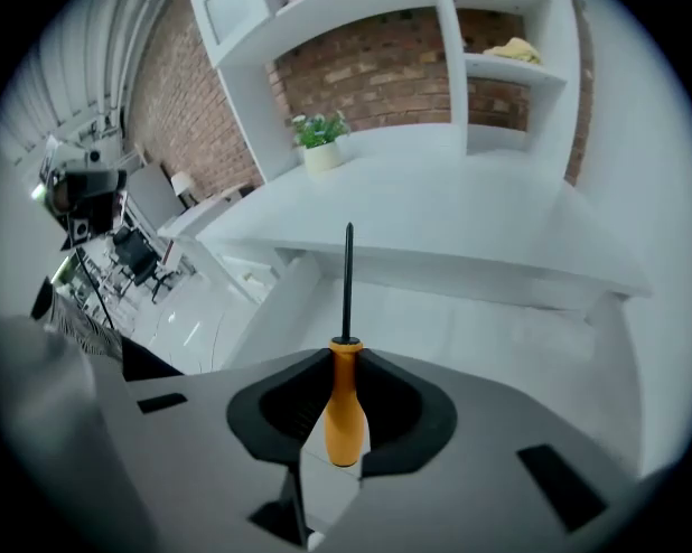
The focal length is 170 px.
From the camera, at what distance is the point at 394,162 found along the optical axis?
384 mm

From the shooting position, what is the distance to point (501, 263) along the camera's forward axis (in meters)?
0.138

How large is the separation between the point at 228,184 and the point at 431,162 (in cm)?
152.1

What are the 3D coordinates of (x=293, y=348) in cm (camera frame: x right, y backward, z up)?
(-8.6, -26.4, -12.1)

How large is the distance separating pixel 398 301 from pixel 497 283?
15.4 centimetres

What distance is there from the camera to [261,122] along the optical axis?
49.5 cm

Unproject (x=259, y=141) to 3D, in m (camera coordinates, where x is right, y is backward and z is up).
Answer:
(-0.352, -0.520, 0.540)

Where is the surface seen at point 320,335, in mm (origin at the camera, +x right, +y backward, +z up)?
(-42, -270, -97)

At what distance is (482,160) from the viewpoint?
302mm

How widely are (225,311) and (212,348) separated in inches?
11.56

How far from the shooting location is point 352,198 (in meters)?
0.292

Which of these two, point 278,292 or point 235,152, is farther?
point 235,152

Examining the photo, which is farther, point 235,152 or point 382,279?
point 235,152

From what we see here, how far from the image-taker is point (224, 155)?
35.96 inches

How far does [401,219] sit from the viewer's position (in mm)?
215

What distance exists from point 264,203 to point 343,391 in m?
0.481

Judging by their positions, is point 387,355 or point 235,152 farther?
point 235,152

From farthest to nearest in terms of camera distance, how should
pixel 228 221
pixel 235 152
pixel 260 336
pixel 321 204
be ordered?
pixel 235 152, pixel 228 221, pixel 321 204, pixel 260 336

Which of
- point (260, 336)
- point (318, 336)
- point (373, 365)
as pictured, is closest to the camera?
point (373, 365)

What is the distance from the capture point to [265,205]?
405mm

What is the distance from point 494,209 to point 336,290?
29.3 centimetres

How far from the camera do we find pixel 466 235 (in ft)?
0.555

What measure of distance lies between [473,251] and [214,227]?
62.1cm
